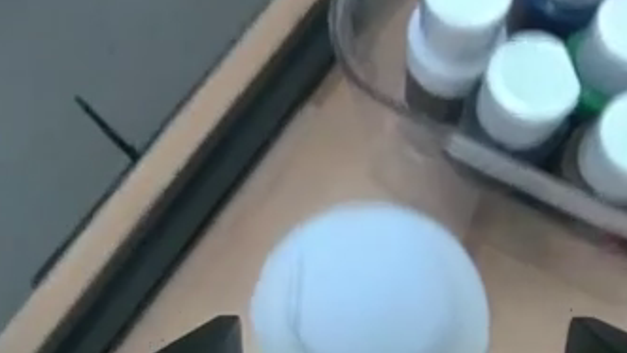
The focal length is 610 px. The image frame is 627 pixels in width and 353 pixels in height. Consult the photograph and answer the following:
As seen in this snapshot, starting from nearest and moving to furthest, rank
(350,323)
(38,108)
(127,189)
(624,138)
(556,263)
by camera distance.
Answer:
(350,323) → (624,138) → (556,263) → (127,189) → (38,108)

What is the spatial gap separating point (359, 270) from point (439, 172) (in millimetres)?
186

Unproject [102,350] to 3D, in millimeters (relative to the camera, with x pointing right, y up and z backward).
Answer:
(-87, -72, -254)

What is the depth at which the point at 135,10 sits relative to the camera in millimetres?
1306

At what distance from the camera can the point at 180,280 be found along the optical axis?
268 mm

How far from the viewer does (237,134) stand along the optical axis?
27.8 centimetres

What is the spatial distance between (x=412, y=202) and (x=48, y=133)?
1105mm

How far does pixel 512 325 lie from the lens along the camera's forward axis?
9.71 inches

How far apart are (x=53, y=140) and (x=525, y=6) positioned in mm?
1159

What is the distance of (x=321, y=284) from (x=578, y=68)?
12.7 centimetres

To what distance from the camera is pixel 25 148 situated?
3.993 feet

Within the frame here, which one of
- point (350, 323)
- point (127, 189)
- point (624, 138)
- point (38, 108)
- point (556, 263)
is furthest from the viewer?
point (38, 108)

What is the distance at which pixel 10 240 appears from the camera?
3.783 ft

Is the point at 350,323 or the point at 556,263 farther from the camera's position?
the point at 556,263

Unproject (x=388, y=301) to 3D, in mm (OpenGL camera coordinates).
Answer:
(12, -20, -95)

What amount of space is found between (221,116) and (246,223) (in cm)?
4.9

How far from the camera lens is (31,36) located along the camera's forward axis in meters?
1.30

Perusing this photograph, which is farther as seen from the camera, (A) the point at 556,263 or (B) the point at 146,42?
(B) the point at 146,42

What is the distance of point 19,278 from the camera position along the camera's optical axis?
3.696ft

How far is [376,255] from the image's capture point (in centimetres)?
9.8

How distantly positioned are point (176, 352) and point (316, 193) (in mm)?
193

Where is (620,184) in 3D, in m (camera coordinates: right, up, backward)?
(0.085, -0.002, -0.163)

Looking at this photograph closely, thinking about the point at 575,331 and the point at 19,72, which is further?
the point at 19,72
